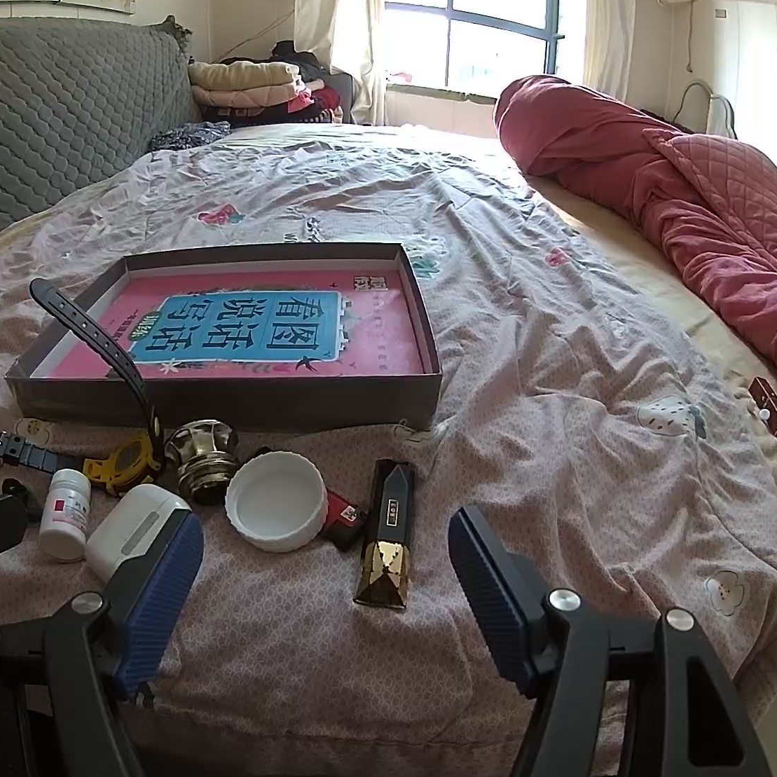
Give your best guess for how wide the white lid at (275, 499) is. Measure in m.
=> 0.051 m
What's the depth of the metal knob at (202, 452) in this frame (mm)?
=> 218 mm
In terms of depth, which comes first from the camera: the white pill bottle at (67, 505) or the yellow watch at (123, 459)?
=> the white pill bottle
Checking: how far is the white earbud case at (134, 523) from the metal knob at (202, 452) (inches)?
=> 2.0 in
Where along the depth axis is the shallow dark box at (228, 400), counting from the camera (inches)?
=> 9.7 in
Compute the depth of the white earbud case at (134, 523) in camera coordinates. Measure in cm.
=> 19.1 cm
